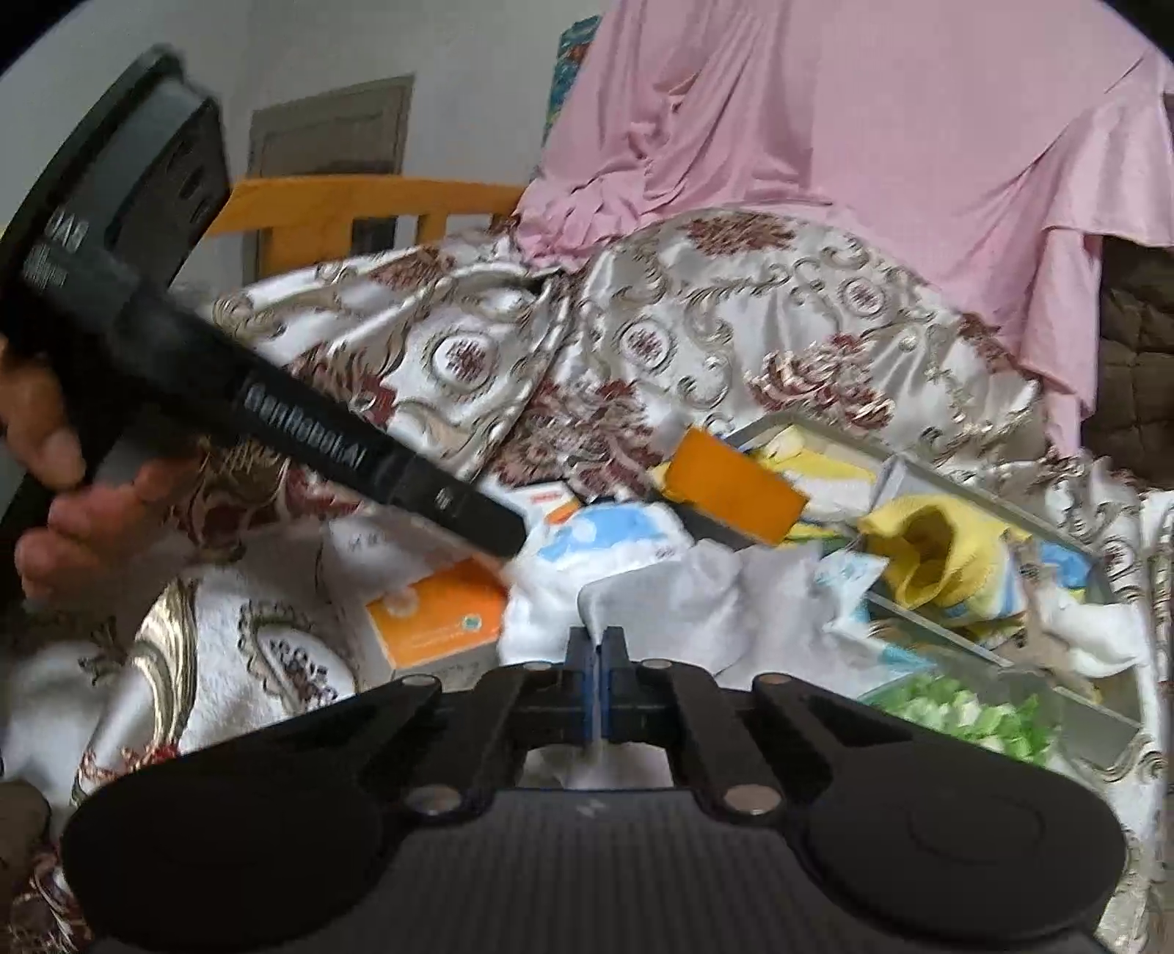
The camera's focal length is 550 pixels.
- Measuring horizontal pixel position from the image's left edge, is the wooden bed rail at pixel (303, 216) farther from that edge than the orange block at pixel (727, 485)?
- No.
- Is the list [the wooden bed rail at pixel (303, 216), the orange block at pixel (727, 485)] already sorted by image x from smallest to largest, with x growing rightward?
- Yes.
